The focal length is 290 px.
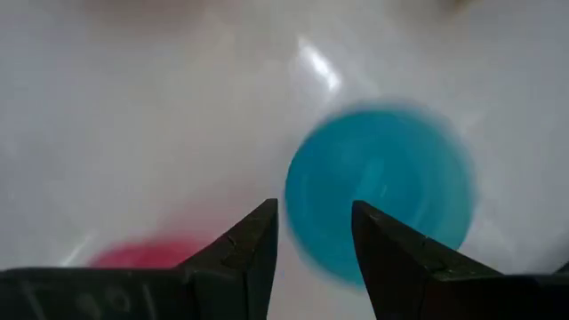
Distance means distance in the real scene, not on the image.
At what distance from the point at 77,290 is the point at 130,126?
255 millimetres

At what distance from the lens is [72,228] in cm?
26.6

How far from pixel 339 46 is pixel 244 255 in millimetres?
229

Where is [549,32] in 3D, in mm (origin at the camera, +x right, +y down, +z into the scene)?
(227, -111, 246)

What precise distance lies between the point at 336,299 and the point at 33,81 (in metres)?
0.33

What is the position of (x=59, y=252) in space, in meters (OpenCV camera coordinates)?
(-0.213, 0.085, 0.267)

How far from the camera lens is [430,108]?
253 millimetres

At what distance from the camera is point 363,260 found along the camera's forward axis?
0.300 ft

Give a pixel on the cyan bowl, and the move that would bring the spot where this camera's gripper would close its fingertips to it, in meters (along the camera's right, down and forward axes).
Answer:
[382, 186], offset (0.072, 0.003, 0.136)

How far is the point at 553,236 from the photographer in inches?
9.92

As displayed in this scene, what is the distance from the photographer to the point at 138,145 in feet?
0.85

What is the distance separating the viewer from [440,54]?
0.25m

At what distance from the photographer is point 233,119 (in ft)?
0.84

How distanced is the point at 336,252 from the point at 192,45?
0.722 ft

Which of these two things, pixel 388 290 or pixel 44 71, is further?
pixel 44 71

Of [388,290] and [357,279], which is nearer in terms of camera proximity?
[388,290]

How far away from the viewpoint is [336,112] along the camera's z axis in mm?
254
